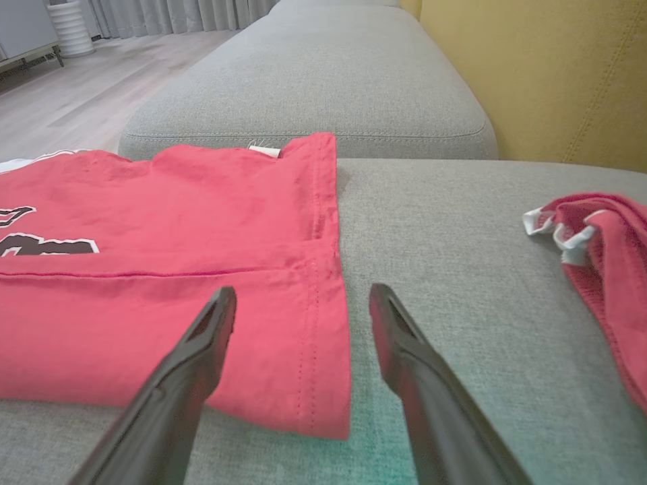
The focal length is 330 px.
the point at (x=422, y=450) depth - 6.8 cm
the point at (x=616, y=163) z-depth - 39.4 cm
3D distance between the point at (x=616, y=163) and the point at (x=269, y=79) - 46.0 cm
